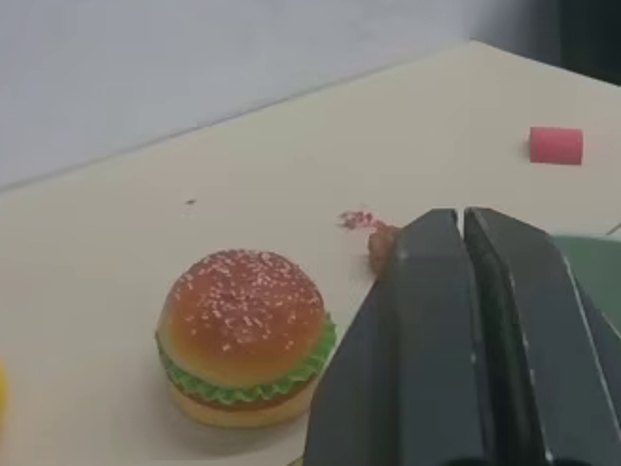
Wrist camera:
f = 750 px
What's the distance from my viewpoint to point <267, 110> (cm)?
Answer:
That's 74.9 cm.
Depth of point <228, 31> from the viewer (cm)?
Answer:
About 69.1 cm from the camera.
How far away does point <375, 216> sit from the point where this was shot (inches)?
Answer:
21.9 in or so.
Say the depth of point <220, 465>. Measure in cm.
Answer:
Its depth is about 35.9 cm.
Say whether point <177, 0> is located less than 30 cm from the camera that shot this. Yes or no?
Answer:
no
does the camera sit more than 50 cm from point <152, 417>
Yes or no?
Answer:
no
